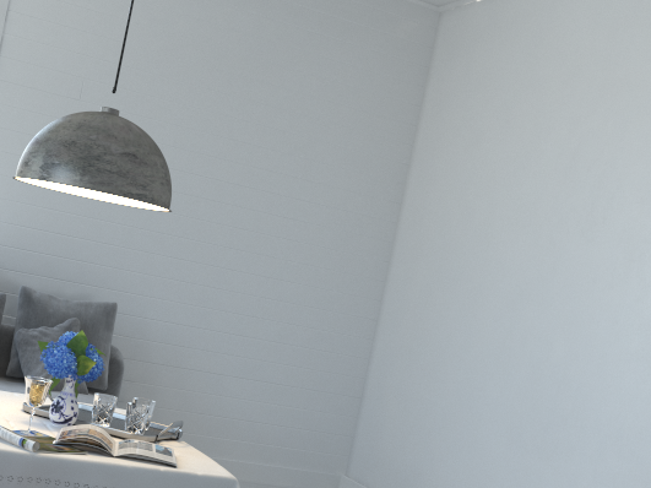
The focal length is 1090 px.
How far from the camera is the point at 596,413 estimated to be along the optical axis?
18.8 ft

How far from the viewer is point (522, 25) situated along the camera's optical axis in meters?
7.18

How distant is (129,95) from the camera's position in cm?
729

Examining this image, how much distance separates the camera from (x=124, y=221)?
7307mm

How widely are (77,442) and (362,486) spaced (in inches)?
174

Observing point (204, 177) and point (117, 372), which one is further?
point (204, 177)

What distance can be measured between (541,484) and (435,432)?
1.18m

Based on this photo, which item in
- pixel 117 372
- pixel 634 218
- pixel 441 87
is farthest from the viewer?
pixel 441 87

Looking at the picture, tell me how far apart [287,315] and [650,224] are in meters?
2.96

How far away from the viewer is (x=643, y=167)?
19.1 feet

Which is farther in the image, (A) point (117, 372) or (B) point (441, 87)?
(B) point (441, 87)

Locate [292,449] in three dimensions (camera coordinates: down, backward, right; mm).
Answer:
(1502, -7877, -242)

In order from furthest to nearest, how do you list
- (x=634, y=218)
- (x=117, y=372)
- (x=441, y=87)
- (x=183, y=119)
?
1. (x=441, y=87)
2. (x=183, y=119)
3. (x=117, y=372)
4. (x=634, y=218)

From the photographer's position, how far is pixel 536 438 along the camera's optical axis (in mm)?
6127

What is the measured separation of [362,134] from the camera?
8018 millimetres

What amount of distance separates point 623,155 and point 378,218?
245 centimetres

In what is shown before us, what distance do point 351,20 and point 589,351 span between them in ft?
10.6

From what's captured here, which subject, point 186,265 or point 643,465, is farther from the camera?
point 186,265

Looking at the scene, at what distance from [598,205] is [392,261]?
89.2 inches

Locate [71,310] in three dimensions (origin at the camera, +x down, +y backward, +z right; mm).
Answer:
(419, -6743, -1592)

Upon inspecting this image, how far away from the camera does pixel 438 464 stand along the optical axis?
6.97 meters

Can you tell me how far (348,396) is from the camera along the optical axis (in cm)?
805

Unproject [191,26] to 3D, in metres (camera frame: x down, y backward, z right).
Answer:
(-1.48, -7.46, -0.91)
